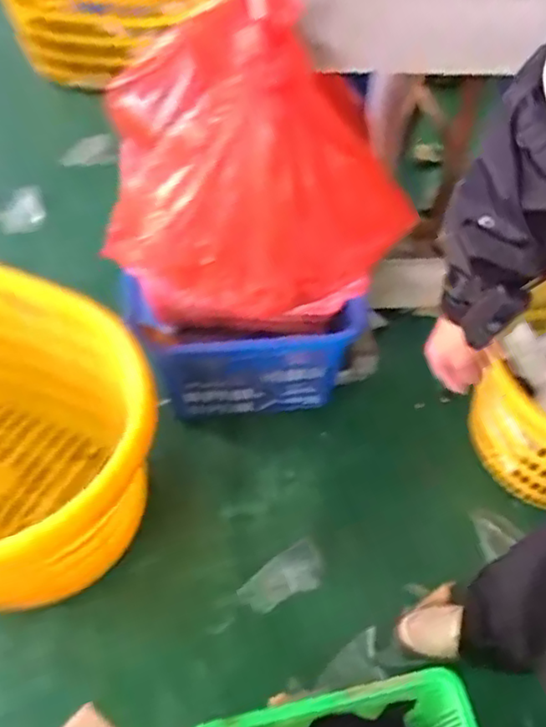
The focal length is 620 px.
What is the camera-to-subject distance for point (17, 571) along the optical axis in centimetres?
87.5

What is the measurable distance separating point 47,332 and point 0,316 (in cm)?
10.0

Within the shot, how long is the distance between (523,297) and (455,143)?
1.24 metres

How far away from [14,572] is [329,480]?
0.61 meters

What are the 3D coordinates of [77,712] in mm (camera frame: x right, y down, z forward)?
(-299, 541, 943)

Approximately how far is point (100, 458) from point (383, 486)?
56.3 centimetres

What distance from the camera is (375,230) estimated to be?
0.85m

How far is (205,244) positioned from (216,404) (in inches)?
20.55

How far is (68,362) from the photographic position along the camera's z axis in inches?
44.93

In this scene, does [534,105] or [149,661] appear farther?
[149,661]

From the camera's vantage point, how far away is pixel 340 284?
89.5cm

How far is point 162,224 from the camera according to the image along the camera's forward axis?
2.548ft

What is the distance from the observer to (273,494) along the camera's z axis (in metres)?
1.22

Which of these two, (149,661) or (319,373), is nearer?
(149,661)

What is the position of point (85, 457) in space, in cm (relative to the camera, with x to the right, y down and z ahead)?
(-34.1, 17.9, 117.4)

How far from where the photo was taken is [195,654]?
3.148ft

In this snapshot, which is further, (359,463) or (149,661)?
(359,463)

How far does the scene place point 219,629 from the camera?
100.2 cm

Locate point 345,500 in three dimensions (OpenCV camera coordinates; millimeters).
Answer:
(153, 285, 1247)

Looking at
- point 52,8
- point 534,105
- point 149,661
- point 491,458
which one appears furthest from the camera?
point 52,8

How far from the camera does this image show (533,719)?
0.88 metres

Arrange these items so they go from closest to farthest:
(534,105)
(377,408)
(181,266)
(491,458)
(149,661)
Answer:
(534,105)
(181,266)
(149,661)
(491,458)
(377,408)

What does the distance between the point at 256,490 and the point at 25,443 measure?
442mm
